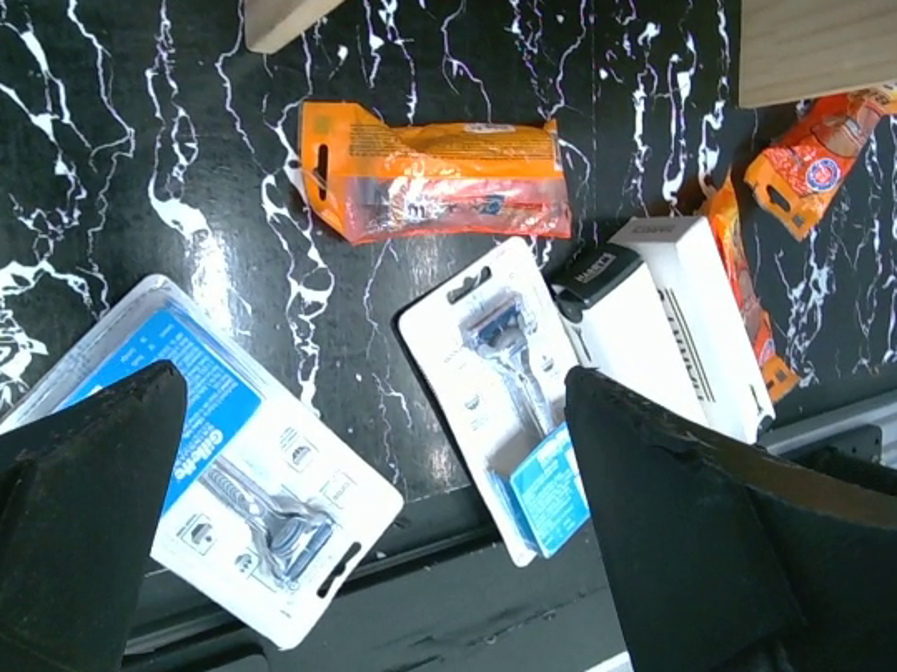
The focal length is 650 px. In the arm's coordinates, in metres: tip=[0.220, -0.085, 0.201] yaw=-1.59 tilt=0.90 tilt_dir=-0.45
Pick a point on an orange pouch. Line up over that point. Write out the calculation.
Orange pouch: pixel (378, 182)
Where the gripper would land: (197, 301)
Error right in the image ~ 0.088 m
Error up in the image ~ 0.063 m
Image right, in the arm's axes = (cos(yaw), sin(yaw)) = (cos(-1.59), sin(-1.59)) = (-0.019, -1.000)
Image up, in the arm's axes = (-sin(yaw), cos(yaw)) = (1.000, -0.019)
Move = error right * image right + error up * image up = 0.088 * (-0.019, -1.000) + 0.063 * (1.000, -0.019) = (0.061, -0.089) m
Target = tip + move = (0.220, -0.085) + (0.061, -0.089) = (0.281, -0.174) m
Length of the move = sqrt(0.061**2 + (-0.089)**2) = 0.108 m
Lined up to begin with (within 0.02 m)? 0.108 >= 0.02, so no
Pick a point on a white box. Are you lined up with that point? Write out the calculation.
White box: pixel (678, 248)
Where the gripper would land: (197, 301)
Error right in the image ~ 0.274 m
Error up in the image ~ 0.030 m
Image right, in the arm's axes = (cos(yaw), sin(yaw)) = (cos(-1.59), sin(-1.59)) = (-0.019, -1.000)
Image up, in the arm's axes = (-sin(yaw), cos(yaw)) = (1.000, -0.019)
Move = error right * image right + error up * image up = 0.274 * (-0.019, -1.000) + 0.030 * (1.000, -0.019) = (0.025, -0.275) m
Target = tip + move = (0.220, -0.085) + (0.025, -0.275) = (0.245, -0.360) m
Length of the move = sqrt(0.025**2 + (-0.275)**2) = 0.276 m
Lined up (within 0.02 m)? 0.276 >= 0.02, so no
